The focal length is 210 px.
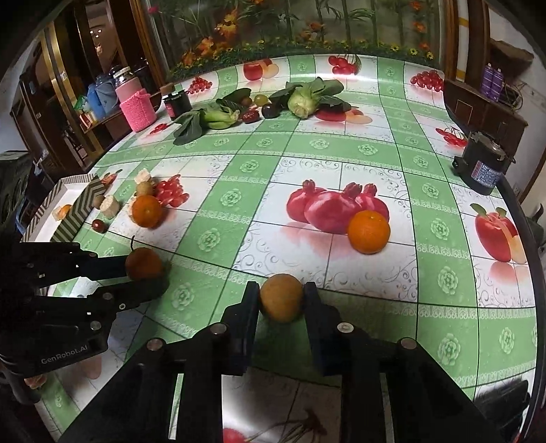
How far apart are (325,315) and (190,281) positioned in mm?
110

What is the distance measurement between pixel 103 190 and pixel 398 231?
1.355ft

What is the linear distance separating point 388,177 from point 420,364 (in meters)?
0.18

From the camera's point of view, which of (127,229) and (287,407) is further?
(127,229)

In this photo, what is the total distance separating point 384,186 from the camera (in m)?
0.18

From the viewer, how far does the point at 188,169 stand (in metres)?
0.25

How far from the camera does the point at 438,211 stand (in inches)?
6.06

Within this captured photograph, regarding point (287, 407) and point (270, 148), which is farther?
point (270, 148)

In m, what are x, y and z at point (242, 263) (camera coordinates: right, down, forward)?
(-0.022, 0.031, 0.155)

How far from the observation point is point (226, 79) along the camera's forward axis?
0.46m

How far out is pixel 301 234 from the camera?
163 millimetres

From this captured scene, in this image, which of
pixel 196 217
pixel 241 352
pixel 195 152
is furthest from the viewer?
pixel 195 152

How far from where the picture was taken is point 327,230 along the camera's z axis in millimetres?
161

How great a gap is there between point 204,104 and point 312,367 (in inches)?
21.58

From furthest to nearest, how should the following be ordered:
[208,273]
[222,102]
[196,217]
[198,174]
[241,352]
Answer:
[222,102], [198,174], [196,217], [208,273], [241,352]

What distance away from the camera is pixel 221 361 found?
6.1cm

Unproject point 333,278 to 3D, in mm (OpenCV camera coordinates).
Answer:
(40, 38, 136)

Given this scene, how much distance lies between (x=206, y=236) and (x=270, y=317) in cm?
9.9

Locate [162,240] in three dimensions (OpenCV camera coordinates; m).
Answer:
(-0.105, 0.016, 0.183)

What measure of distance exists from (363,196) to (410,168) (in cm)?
8.2

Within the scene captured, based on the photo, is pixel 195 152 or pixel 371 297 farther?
pixel 195 152

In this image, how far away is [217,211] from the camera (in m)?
0.19

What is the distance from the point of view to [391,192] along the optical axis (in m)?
0.17
